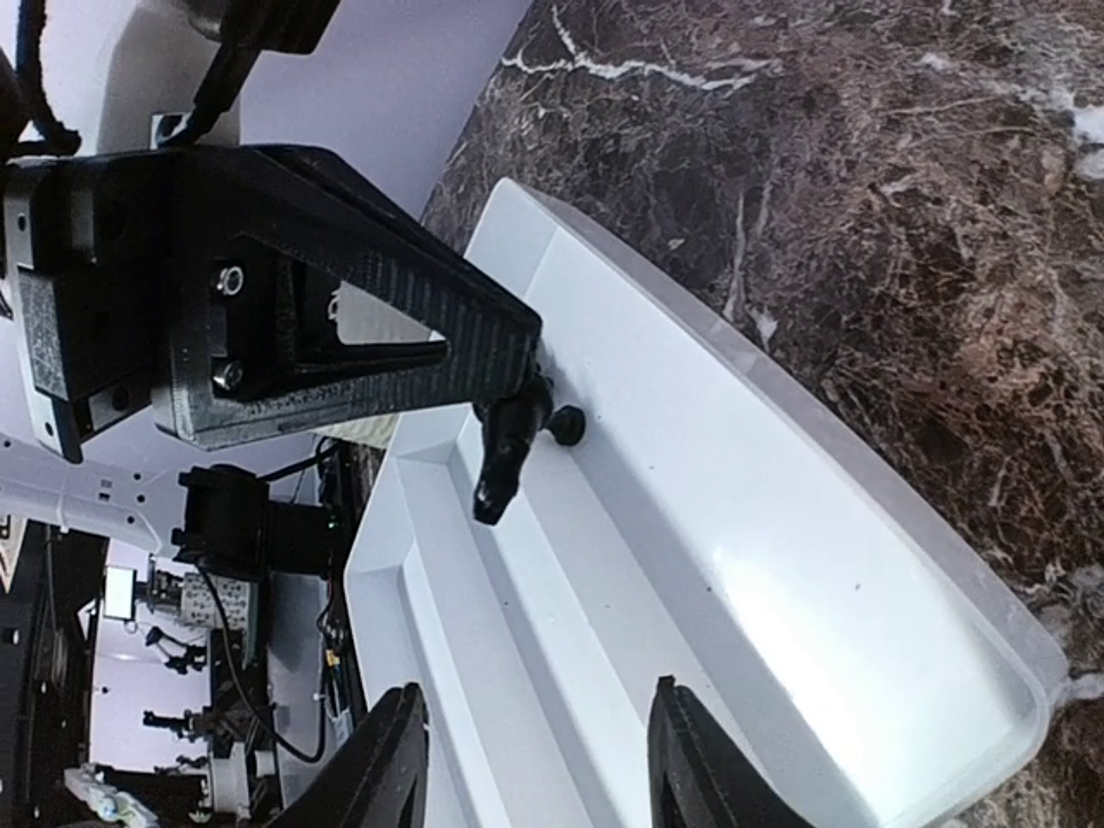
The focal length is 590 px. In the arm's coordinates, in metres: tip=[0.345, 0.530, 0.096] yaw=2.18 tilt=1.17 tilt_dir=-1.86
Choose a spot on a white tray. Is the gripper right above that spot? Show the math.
White tray: pixel (721, 544)
Where the gripper would land: (780, 675)
Error right in the picture ≈ -0.018 m
Error up in the picture ≈ 0.038 m
Picture right, in the arm's axes = (cos(yaw), sin(yaw)) = (cos(2.18), sin(2.18)) = (-0.572, 0.820)
Picture up, in the arm's axes = (-sin(yaw), cos(yaw)) = (-0.820, -0.572)
Move = error right × picture right + error up × picture up = -0.018 × (-0.572, 0.820) + 0.038 × (-0.820, -0.572) = (-0.021, -0.036) m
New position = tip + move = (0.345, 0.530) + (-0.021, -0.036) = (0.324, 0.494) m
Length of the move = √((-0.021)² + (-0.036)²) = 0.042 m
Lined up (within 0.02 m)? 0.042 ≥ 0.02, so no
